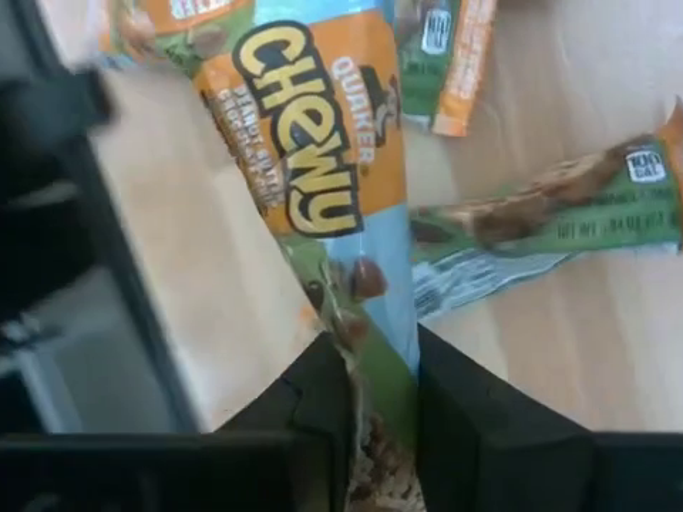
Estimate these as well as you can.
Q1. How far does the camera sit from point column 531, row 30?
A1. About 128mm from the camera.

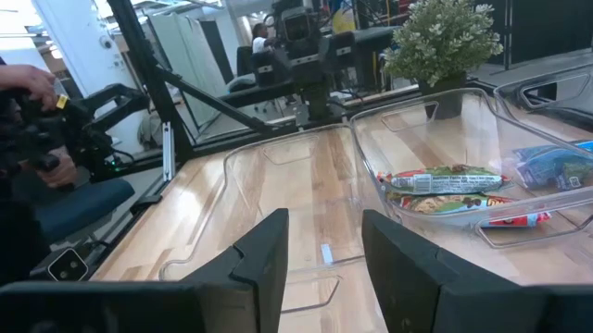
Q2. How far does the camera sit from point column 555, row 175?
A2. About 329mm from the camera.

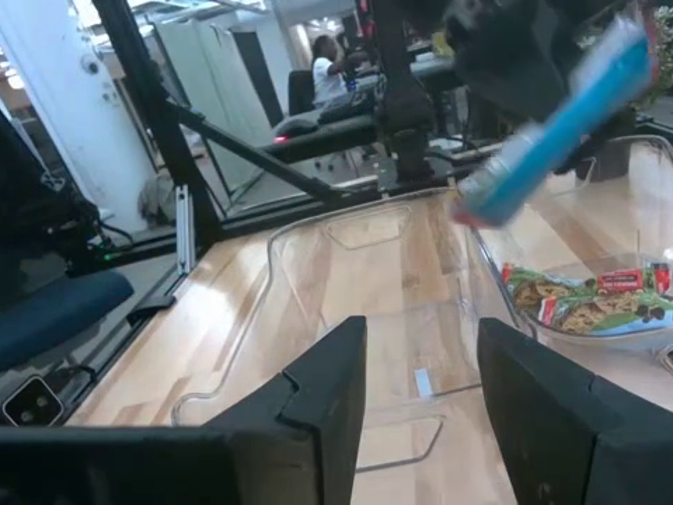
Q3. How far does the camera sit from point column 581, row 371?
A3. About 71mm from the camera.

